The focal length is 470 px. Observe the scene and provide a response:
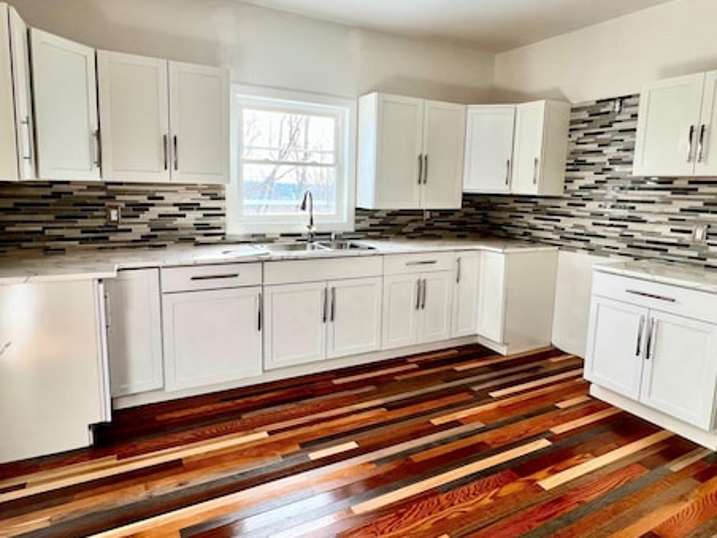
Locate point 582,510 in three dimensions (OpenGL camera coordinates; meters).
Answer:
(0.98, -1.04, -2.03)

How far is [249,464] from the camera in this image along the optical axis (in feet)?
7.79

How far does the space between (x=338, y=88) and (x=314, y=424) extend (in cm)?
259

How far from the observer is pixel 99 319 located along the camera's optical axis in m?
2.44

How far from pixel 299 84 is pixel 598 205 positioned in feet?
8.33

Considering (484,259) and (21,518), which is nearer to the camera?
(21,518)

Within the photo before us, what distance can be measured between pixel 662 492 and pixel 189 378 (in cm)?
260

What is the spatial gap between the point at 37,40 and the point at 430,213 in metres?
3.12

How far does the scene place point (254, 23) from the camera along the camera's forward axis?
134 inches

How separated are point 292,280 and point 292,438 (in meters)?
1.02

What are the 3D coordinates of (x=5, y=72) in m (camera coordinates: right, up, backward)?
(-1.57, 0.89, -2.13)

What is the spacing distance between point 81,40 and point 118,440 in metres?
2.43

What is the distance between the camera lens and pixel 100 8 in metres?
2.98

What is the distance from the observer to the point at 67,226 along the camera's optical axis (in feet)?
10.0

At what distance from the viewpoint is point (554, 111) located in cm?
364

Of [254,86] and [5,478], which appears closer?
[5,478]

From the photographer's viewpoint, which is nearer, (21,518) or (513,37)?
(21,518)

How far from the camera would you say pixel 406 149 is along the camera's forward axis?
383 centimetres

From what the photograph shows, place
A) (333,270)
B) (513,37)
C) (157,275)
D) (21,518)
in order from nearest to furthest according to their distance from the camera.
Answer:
(21,518), (157,275), (333,270), (513,37)

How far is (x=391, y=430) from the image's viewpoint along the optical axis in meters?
2.67

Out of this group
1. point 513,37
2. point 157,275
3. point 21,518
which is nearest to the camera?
point 21,518

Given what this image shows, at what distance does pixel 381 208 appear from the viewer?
3894mm

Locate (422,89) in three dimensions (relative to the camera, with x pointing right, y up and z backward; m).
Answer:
(0.59, 1.64, -4.16)
